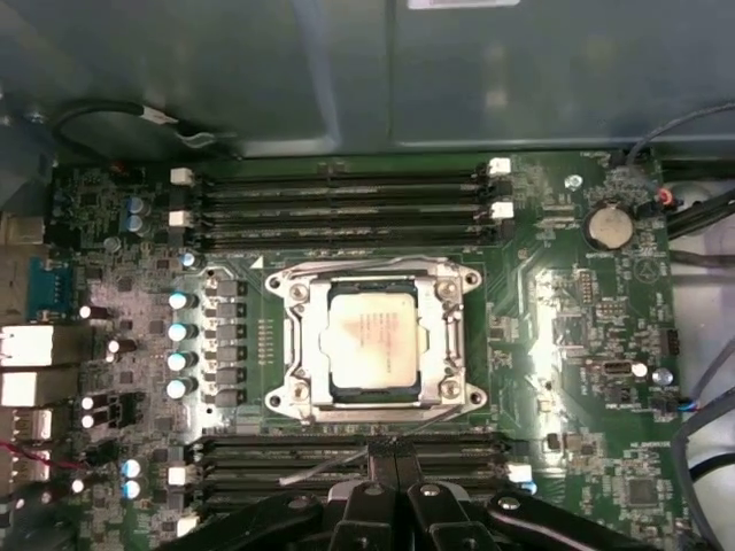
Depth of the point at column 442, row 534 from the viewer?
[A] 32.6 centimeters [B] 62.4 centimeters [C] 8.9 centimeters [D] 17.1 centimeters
C
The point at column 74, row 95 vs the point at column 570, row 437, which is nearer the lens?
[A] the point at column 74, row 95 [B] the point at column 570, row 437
A
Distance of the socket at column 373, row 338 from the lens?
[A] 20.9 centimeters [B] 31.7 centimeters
A
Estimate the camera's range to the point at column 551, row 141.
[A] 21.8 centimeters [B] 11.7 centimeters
A
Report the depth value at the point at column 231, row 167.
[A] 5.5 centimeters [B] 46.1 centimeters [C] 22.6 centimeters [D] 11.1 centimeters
C
